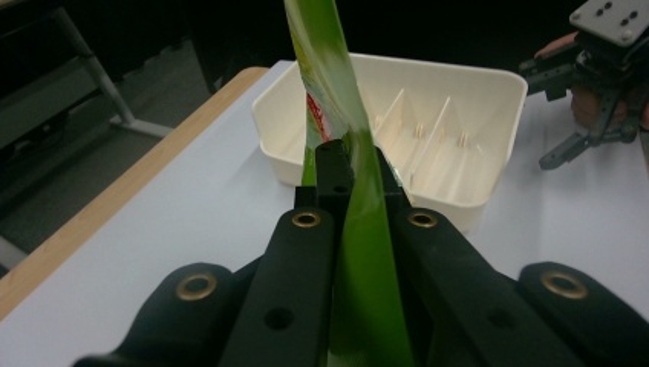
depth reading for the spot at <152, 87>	2.10 metres
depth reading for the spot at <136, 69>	2.30 metres
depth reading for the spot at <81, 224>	0.40 metres
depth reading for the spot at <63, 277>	0.33 metres
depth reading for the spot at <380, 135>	0.34 metres
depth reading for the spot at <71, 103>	1.54 metres
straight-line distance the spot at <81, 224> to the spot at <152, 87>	1.99 metres
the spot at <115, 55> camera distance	2.14 metres
